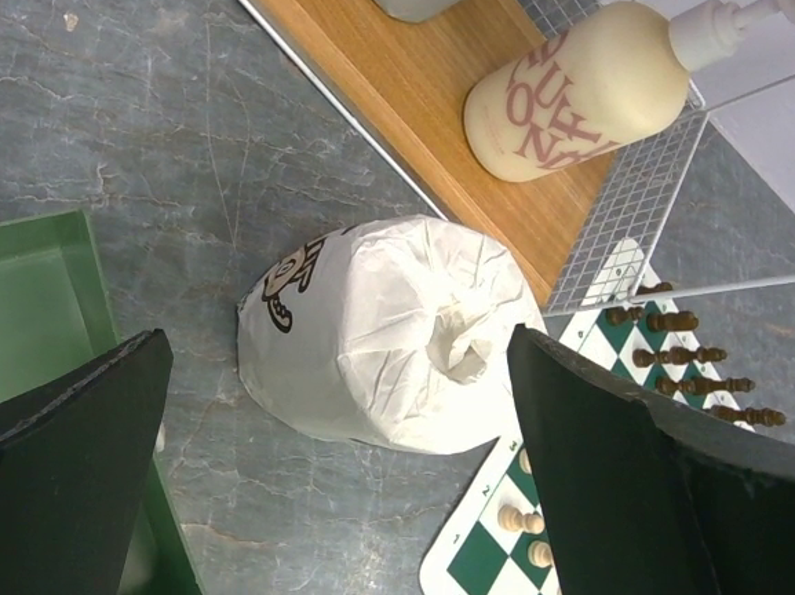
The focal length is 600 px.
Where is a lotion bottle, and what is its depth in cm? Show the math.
Location: (593, 90)
Edge pixels: (607, 5), (674, 119)
Apparent span = sqrt((674 - 607)^2 + (119 - 5)^2) = 132 px
Physical span: about 7.2 cm
Depth = focal length * physical span / apparent span = 600 * 7.2 / 132 = 32.7 cm
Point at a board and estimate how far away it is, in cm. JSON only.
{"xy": [476, 565], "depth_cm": 36.6}
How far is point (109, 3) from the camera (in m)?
0.303
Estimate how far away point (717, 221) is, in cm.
59.0
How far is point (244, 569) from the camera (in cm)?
29.3
